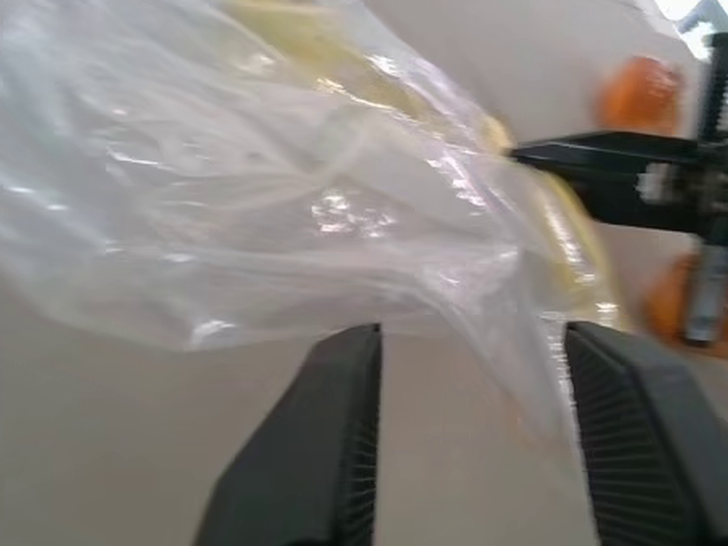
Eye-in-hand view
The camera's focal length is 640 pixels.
Less than 4 cm from the camera: is that where the spot at pixel <614, 363> is?
No
how far away is the spot at pixel <368, 477> from the camera in this shot
Round it.
Seen from the camera, the spot at pixel <368, 477> lies at a depth of 7 cm.
What's the distance from my viewpoint to the spot at pixel <658, 12>? Round it.
The spot at pixel <658, 12> lies at roughly 60 cm from the camera.
Which has more distance from the camera: the spot at pixel <707, 321> or the spot at pixel <584, 397>?
Between the spot at pixel <584, 397> and the spot at pixel <707, 321>, the one lying at greater depth is the spot at pixel <707, 321>.
the camera and the spot at pixel <723, 296> more than 15 cm apart?
Yes
The spot at pixel <693, 318> — depth? Round it.
The depth of the spot at pixel <693, 318> is 24 cm.
